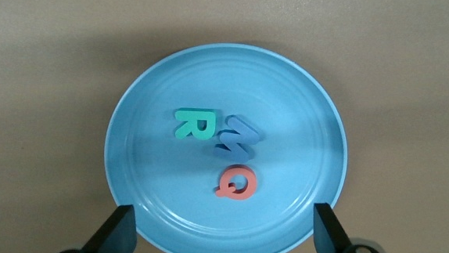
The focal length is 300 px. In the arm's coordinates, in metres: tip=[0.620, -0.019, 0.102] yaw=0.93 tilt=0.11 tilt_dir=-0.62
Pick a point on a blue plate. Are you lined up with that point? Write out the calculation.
Blue plate: at (166, 174)
Where the gripper would land: (230, 142)
Offset right in the picture ≈ -0.058 m
Offset up in the picture ≈ -0.031 m
Picture right, in the arm's axes = (cos(yaw), sin(yaw)) = (cos(0.93), sin(0.93)) = (0.598, 0.802)
Picture up, in the arm's axes = (-sin(yaw), cos(yaw)) = (-0.802, 0.598)
Move = offset right · picture right + offset up · picture up = -0.058 · (0.598, 0.802) + (-0.031) · (-0.802, 0.598) = (-0.010, -0.065) m
New position = tip + move = (0.620, -0.019) + (-0.010, -0.065) = (0.610, -0.084) m
Distance to move = √((-0.010)² + (-0.065)²) = 0.066 m
Lined up (within 0.02 m)? 0.066 ≥ 0.02, so no
